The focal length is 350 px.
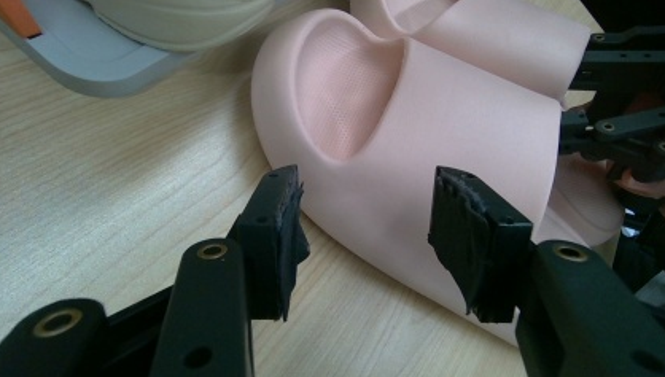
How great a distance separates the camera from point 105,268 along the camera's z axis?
0.129 meters

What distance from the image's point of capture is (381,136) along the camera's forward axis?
0.143 m

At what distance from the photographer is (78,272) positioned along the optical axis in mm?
125

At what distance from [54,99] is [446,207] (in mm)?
156

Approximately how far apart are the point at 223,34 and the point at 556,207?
0.247 meters

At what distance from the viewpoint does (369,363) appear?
162mm

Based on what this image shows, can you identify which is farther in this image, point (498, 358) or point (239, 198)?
point (498, 358)

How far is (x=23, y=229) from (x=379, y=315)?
15.1 cm

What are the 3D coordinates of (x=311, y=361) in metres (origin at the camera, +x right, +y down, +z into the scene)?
(-0.009, 0.076, 0.151)

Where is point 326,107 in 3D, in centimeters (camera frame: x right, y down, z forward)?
(-0.3, -3.9, 16.6)

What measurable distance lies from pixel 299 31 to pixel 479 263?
0.126 metres

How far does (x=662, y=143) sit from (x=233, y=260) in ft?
0.622

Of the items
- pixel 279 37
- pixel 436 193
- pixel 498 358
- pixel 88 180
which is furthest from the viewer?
pixel 498 358

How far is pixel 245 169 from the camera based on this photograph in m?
0.166

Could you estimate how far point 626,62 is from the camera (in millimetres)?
183

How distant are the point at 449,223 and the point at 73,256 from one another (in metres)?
0.131

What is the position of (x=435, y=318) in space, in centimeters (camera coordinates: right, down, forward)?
(5.6, 7.1, 18.7)

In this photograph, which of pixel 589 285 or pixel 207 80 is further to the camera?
pixel 207 80

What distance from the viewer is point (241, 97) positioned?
177 mm

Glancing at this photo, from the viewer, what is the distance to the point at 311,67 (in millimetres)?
164

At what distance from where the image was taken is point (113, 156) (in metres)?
0.142

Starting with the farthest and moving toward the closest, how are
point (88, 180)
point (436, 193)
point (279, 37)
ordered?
point (279, 37), point (88, 180), point (436, 193)

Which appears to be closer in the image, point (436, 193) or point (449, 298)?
point (436, 193)
